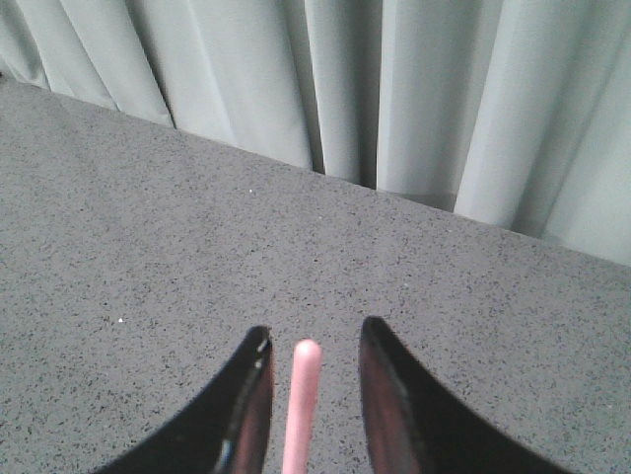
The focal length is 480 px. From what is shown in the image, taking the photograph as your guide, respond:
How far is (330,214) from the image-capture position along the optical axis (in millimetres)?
486

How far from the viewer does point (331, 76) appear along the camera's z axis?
17.72 inches

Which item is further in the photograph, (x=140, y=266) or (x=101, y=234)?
(x=101, y=234)

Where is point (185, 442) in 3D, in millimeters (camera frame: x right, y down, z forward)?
(-17, 30, 68)

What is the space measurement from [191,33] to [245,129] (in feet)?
0.366

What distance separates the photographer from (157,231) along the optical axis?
485 millimetres

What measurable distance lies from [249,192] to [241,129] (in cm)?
8.1

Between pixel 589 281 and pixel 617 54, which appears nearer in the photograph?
pixel 617 54

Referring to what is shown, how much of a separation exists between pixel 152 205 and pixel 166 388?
214 millimetres

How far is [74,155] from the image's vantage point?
587mm

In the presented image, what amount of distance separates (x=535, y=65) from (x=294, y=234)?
247mm

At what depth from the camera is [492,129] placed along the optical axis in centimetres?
40.2

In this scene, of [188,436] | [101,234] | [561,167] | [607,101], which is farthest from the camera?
[101,234]

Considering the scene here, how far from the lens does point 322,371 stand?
1.201 ft

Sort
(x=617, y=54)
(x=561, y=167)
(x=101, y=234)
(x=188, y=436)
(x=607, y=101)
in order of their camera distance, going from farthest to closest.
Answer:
(x=101, y=234)
(x=561, y=167)
(x=607, y=101)
(x=617, y=54)
(x=188, y=436)

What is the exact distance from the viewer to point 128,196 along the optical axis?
1.731ft

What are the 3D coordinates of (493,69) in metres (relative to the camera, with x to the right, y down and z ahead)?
(0.137, -0.118, 0.371)

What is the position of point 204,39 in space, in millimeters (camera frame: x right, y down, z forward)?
(-106, -183, 482)

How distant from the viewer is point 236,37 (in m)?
0.454

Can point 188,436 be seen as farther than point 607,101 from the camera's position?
No

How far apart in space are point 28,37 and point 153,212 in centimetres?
37.6

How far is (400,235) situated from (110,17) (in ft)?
1.260

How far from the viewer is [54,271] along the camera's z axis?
0.456 m
